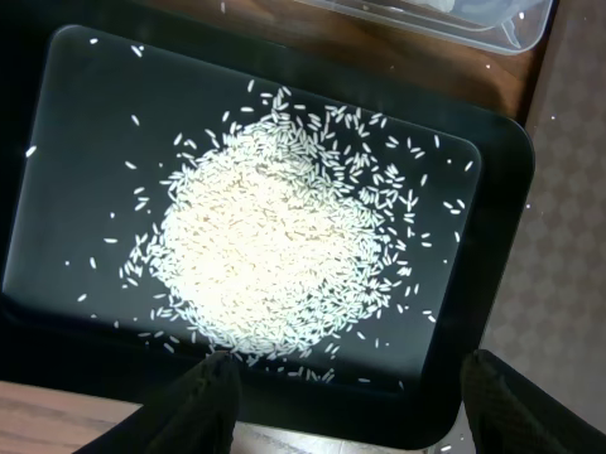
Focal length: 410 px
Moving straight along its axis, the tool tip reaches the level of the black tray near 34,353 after 9.1 centimeters.
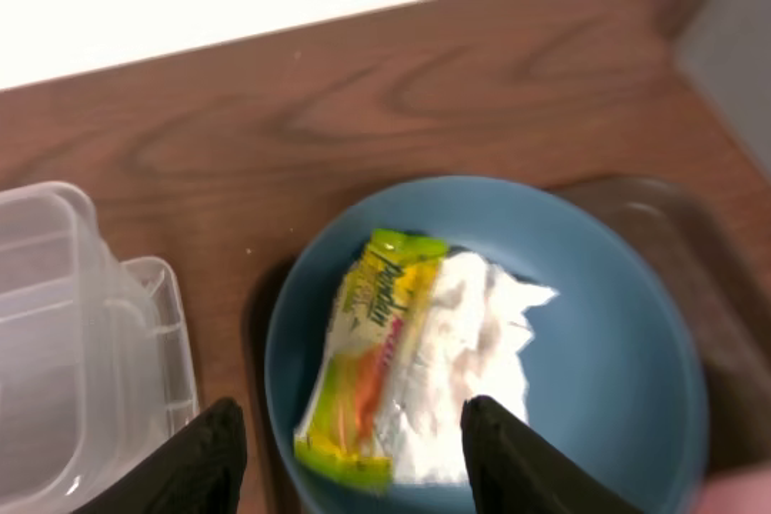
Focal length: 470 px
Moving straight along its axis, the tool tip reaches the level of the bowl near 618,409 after 9.9 centimeters.
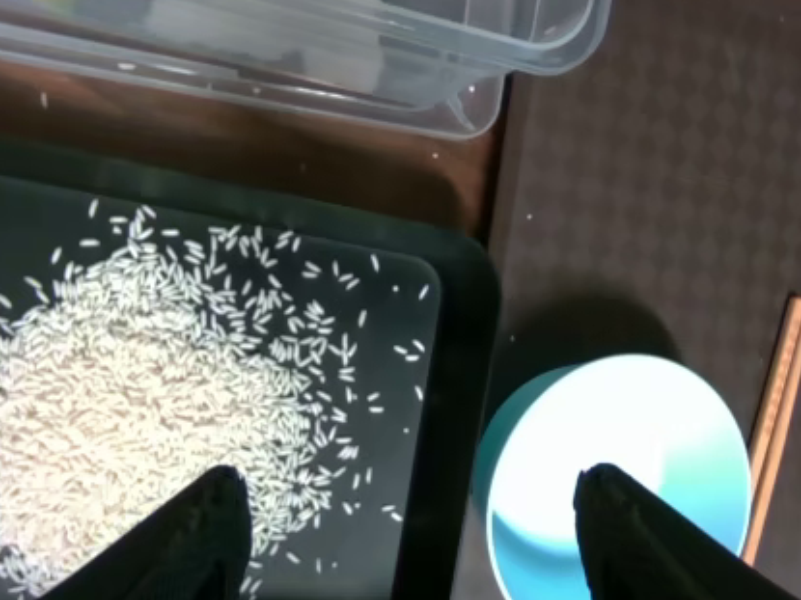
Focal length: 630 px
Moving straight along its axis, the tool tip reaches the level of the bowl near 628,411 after 15.4 centimeters.
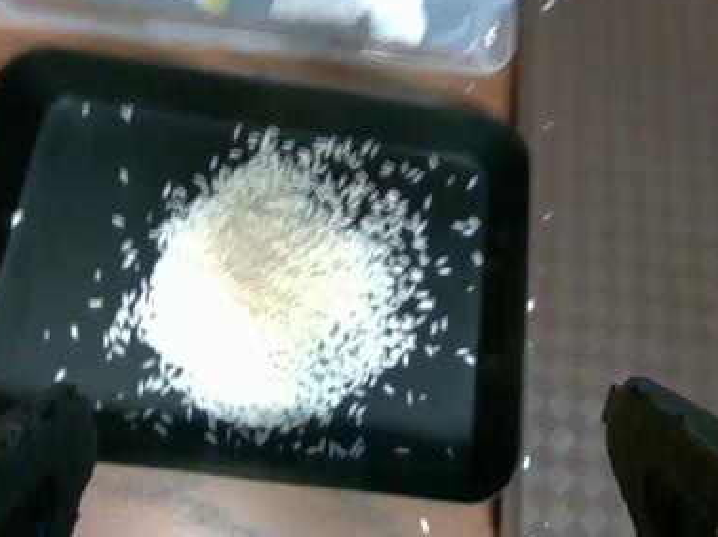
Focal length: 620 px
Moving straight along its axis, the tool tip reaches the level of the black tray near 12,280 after 18.8 centimeters.
